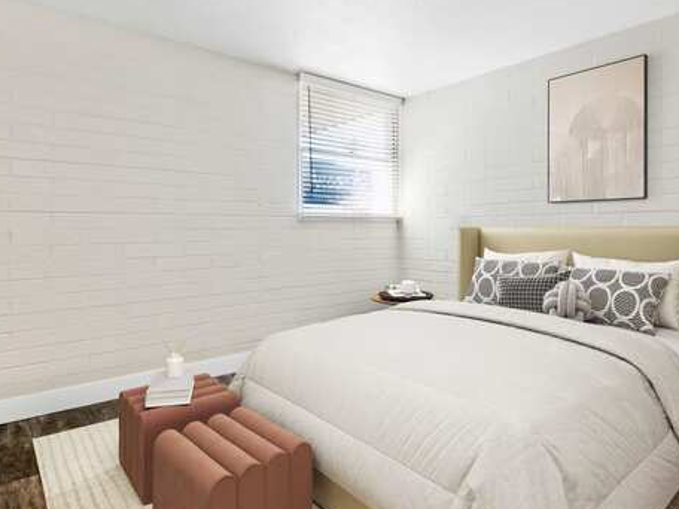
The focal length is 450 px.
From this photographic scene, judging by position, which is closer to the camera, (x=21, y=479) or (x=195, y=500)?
(x=195, y=500)

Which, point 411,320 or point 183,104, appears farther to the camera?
point 183,104

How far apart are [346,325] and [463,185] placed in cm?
224

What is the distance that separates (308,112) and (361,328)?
7.67 ft

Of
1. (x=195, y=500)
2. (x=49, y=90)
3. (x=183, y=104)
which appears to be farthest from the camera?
(x=183, y=104)

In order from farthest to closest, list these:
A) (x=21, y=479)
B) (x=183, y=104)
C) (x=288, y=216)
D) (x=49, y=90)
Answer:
(x=288, y=216), (x=183, y=104), (x=49, y=90), (x=21, y=479)

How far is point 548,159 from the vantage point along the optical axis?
138 inches

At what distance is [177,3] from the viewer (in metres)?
2.65

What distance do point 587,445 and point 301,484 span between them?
0.94 metres

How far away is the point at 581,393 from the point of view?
1.59 meters

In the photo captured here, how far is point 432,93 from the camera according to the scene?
4.36 meters

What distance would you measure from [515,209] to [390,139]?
4.99 feet

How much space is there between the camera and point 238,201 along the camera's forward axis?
3608 mm

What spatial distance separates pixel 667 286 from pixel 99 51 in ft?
12.5

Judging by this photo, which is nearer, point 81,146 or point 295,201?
point 81,146

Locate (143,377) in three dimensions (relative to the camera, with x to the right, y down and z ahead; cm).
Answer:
(-137, 85, 317)

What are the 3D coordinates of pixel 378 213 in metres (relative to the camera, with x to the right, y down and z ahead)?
(0.39, -0.42, 4.57)

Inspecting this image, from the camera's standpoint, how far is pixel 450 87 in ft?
13.8

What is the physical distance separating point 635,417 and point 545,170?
2305 mm

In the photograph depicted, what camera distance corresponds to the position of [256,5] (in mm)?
2675

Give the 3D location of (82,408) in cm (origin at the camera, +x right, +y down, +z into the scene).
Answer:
(-164, 97, 288)

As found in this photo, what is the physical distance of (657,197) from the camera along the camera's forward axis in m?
2.99

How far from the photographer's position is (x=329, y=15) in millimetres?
2806
